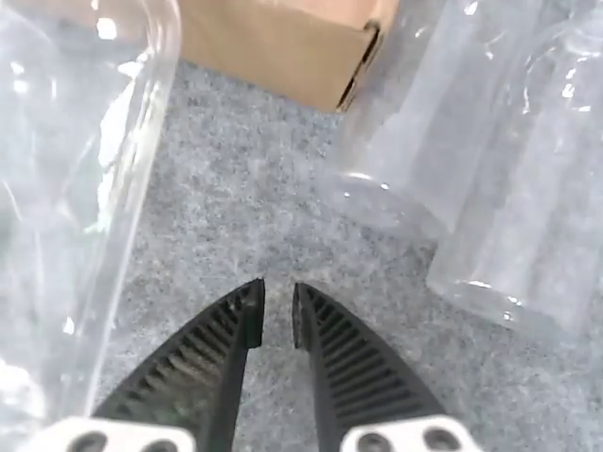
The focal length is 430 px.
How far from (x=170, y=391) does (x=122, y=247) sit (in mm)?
82

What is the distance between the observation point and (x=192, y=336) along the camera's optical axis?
10.7cm

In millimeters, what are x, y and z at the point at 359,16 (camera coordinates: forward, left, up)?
(118, -16, 58)

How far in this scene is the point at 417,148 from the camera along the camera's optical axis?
0.16 metres

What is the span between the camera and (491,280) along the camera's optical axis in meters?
0.16

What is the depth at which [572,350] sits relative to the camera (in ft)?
0.53

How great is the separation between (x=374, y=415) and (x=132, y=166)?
122 millimetres

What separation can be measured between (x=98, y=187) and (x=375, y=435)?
12.8cm

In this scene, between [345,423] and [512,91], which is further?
[512,91]

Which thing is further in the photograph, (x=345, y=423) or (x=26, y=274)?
(x=26, y=274)

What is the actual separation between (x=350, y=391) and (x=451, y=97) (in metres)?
0.12

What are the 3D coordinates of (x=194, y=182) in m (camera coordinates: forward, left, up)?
(0.162, 0.040, 0.017)

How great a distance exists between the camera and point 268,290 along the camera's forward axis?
0.519 ft

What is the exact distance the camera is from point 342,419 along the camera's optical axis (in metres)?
0.08

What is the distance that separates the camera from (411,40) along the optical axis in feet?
0.56

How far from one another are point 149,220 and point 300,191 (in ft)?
0.19

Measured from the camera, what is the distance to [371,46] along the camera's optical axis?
0.401 ft

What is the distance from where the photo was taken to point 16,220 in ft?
0.49

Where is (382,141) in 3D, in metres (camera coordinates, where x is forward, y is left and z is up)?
(0.164, -0.031, 0.033)

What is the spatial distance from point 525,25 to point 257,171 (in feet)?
0.41

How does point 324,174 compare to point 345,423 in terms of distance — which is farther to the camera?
point 324,174
